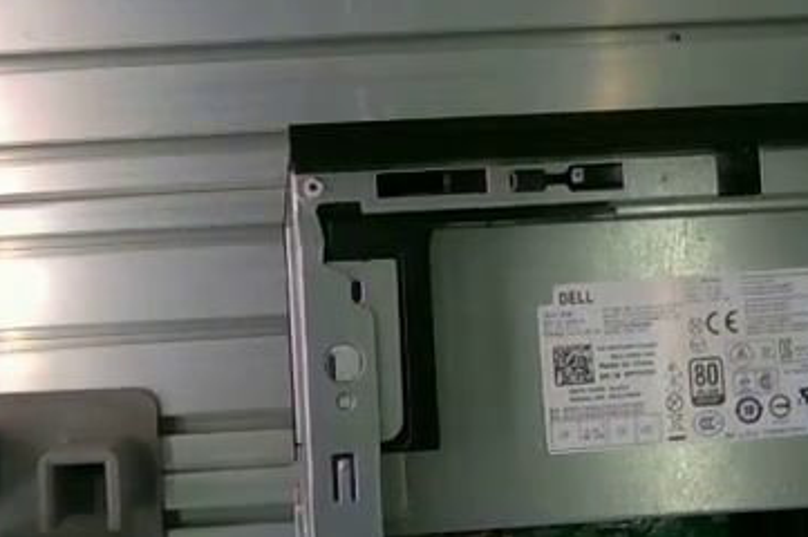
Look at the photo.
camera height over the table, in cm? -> 37.8
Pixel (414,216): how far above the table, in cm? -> 16.6
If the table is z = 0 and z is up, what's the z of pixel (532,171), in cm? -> 16.8
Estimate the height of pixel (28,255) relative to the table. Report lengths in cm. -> 0.0
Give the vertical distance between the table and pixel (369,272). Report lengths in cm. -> 17.0
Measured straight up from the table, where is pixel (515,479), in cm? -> 15.7
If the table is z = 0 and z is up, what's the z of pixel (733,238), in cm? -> 15.8
